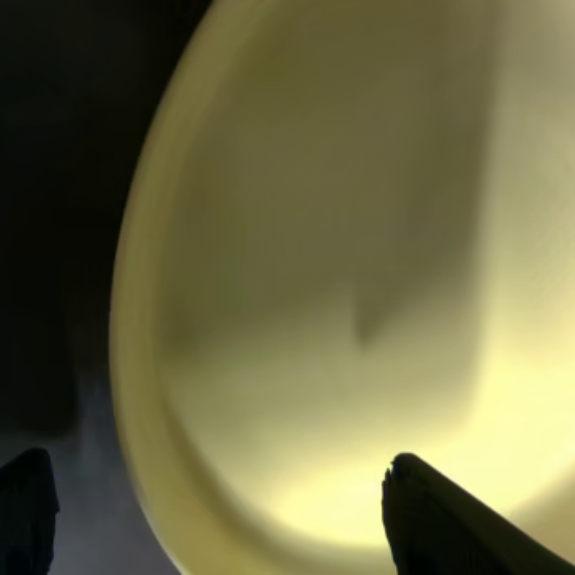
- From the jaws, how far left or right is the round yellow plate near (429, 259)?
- Right: 47 mm.
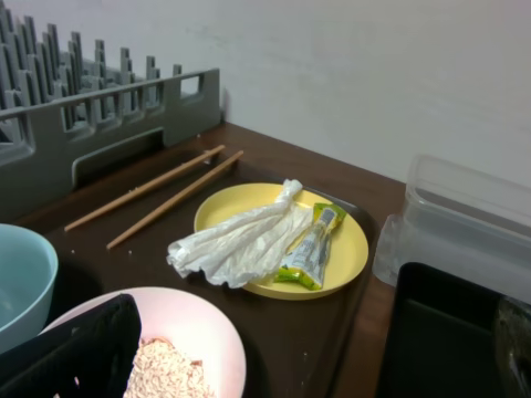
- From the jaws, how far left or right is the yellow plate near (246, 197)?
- Left: 81 mm.
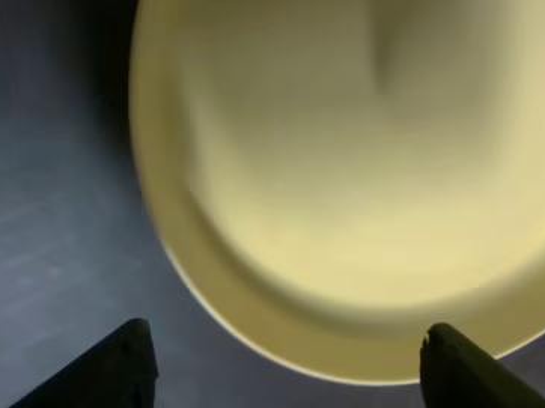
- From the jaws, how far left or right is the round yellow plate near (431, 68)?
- Right: 43 mm.
